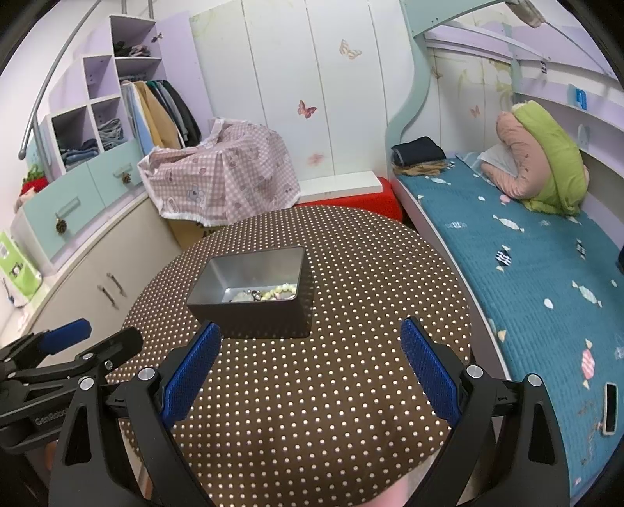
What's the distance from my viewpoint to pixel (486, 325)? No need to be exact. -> 52 cm.
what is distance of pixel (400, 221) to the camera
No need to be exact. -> 146 cm.
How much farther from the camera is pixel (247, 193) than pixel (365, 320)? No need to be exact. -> 75 cm.
